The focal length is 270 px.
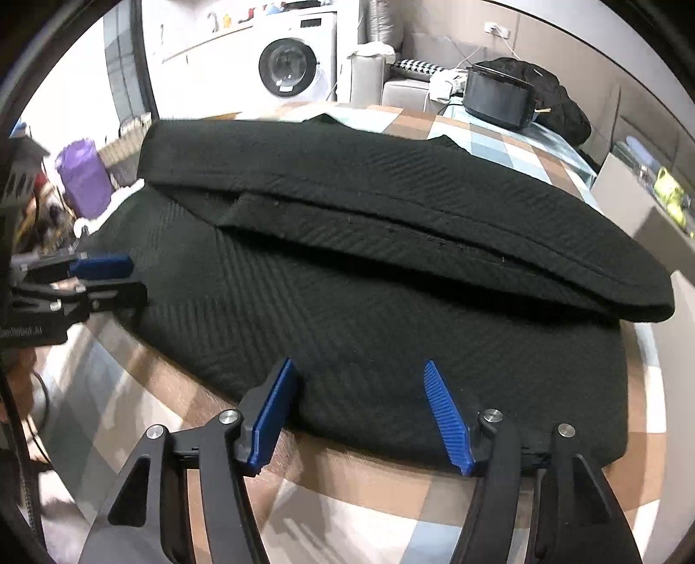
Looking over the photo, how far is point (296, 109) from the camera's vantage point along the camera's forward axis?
39.3 cm

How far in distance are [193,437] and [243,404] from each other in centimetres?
2.2

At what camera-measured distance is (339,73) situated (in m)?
1.301

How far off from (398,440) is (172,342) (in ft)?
0.452

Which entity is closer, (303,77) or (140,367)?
(140,367)

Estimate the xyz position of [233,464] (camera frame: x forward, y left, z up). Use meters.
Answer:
(0.056, 0.033, -0.045)

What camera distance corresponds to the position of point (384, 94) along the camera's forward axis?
1242 mm

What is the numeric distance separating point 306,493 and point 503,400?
0.354 feet

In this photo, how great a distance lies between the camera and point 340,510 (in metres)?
0.095

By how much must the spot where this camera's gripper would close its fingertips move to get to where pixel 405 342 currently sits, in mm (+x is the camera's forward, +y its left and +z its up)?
(7, -24, 14)

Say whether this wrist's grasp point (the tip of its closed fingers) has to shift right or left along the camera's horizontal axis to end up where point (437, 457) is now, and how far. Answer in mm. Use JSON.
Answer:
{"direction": "right", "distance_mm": 36}

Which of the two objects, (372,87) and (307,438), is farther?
(372,87)

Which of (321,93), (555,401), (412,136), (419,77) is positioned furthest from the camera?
(321,93)

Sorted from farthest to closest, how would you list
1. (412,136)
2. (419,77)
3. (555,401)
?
1. (419,77)
2. (412,136)
3. (555,401)

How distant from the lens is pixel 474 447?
64 millimetres

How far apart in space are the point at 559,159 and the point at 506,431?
56.5 centimetres

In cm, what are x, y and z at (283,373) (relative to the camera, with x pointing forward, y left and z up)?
(10.4, 3.0, -3.1)

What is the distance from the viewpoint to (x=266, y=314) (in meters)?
0.142

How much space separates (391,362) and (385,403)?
0.072ft

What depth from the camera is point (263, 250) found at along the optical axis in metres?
0.169

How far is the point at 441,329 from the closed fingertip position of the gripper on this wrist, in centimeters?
5.1

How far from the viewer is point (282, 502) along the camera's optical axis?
98 millimetres

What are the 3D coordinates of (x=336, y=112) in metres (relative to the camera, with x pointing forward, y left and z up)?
(0.380, 0.036, 0.327)

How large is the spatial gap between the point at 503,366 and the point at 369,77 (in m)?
1.716

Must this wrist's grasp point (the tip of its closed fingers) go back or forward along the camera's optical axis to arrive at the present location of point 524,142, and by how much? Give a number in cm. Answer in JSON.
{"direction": "forward", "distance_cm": 25.0}

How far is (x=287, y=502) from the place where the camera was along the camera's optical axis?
98 millimetres

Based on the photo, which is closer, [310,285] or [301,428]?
[301,428]
